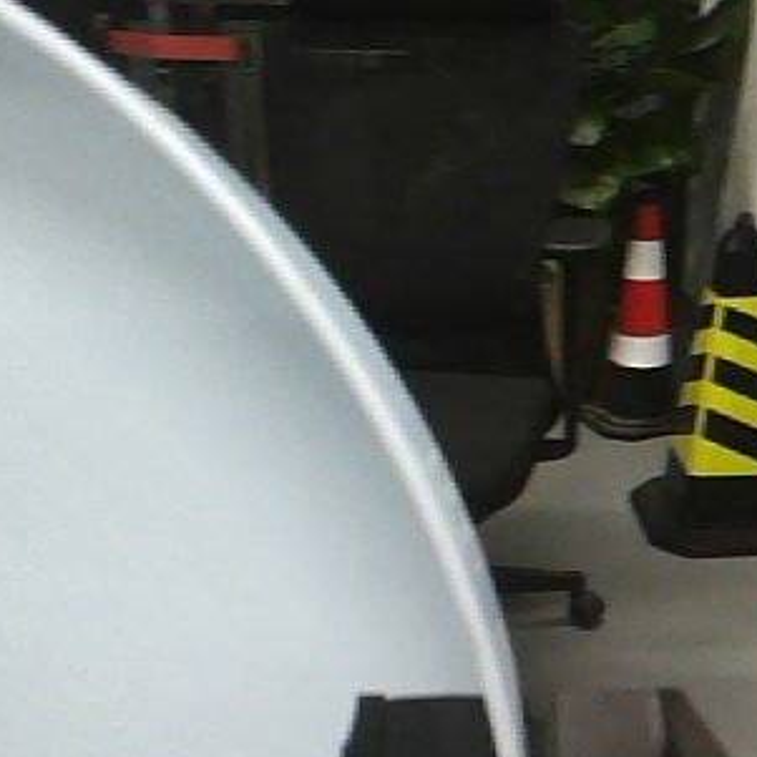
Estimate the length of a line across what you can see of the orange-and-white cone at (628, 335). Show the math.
Physical size ≈ 43.1 cm
Endpoints: (628, 245), (628, 438)
Size in pixels = 438 - 245 = 193 px
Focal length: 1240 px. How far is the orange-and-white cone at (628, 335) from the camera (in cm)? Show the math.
Depth = focal length · physical size / size in pixels = 1240 · 43.1 / 193 = 276.9 cm
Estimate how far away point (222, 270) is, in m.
0.133
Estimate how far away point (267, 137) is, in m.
1.892
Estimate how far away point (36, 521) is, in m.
0.153
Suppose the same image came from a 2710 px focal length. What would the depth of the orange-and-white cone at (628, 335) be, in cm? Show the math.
Depth = focal length · physical size / size in pixels = 2710 · 43.1 / 193 = 605.2 cm
